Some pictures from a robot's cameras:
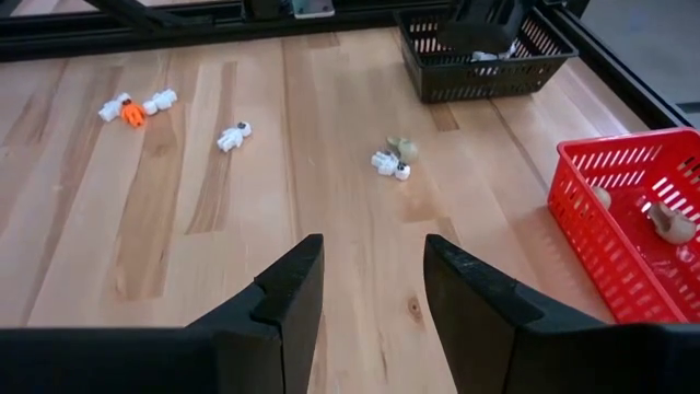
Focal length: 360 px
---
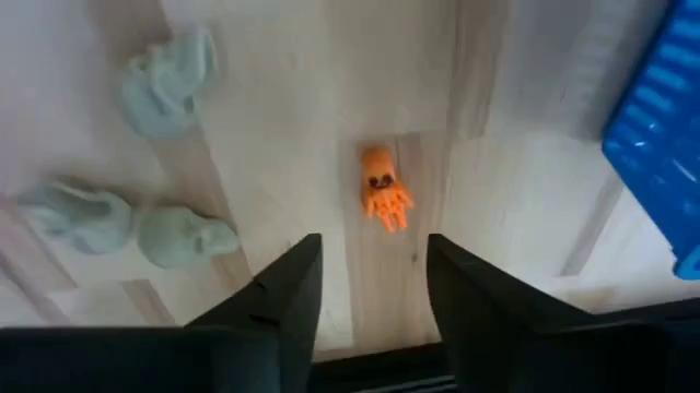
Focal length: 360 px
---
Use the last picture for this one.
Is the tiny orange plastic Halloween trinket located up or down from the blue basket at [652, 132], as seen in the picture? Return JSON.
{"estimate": "down"}
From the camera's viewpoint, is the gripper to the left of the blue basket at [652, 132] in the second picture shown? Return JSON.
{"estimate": true}
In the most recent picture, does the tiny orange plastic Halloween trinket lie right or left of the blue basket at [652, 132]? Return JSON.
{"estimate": "left"}
